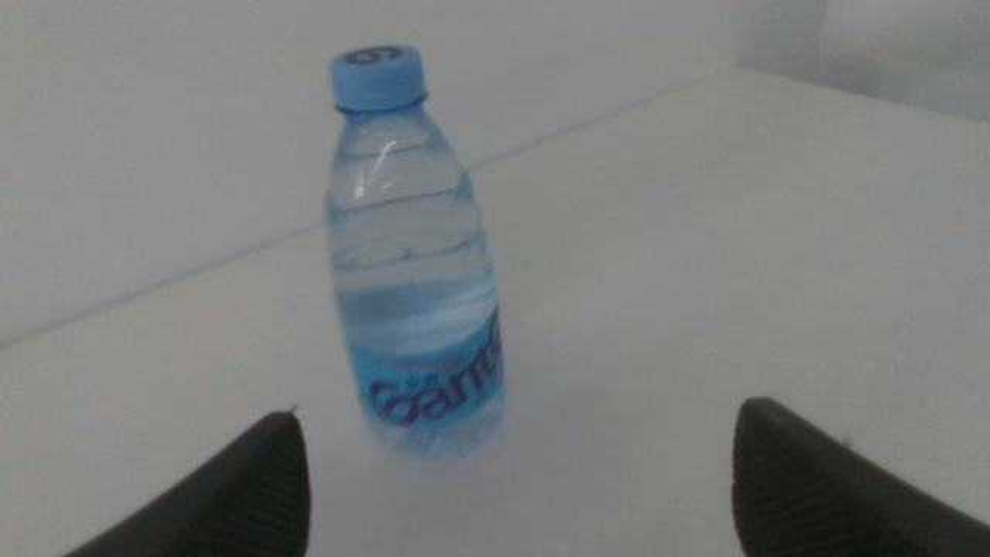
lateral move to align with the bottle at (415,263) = Left: 3 centimeters
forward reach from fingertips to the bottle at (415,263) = 14 centimeters
